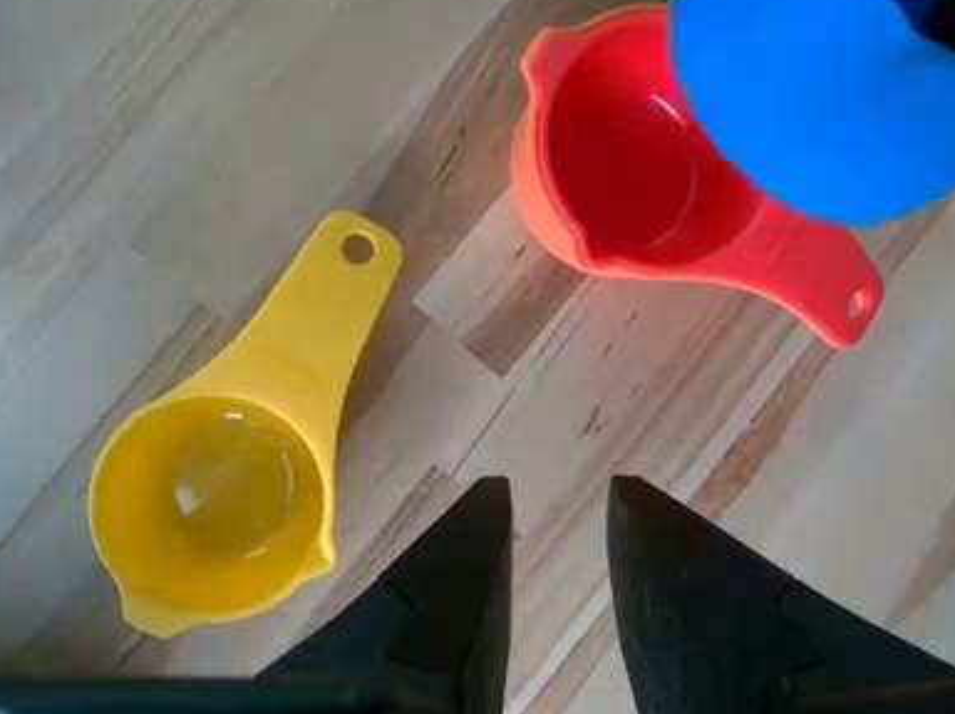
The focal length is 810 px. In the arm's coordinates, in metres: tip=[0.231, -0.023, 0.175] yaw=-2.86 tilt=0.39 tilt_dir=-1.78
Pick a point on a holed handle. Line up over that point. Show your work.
Holed handle: pixel (822, 271)
Going straight down, the gripper lands at: (425, 426)
Offset right in the image: about 0.126 m
Offset up in the image: about 0.053 m
Image right, in the arm's axes = (cos(yaw), sin(yaw)) = (cos(-2.86), sin(-2.86)) = (-0.961, -0.278)
Image up, in the arm's axes = (-sin(yaw), cos(yaw)) = (0.278, -0.961)
Move = offset right * image right + offset up * image up = 0.126 * (-0.961, -0.278) + 0.053 * (0.278, -0.961) = (-0.106, -0.086) m
Target = tip + move = (0.231, -0.023) + (-0.106, -0.086) = (0.125, -0.109) m
Distance to move = sqrt((-0.106)^2 + (-0.086)^2) = 0.136 m
Lined up to begin with (within 0.02 m)? 0.136 >= 0.02, so no
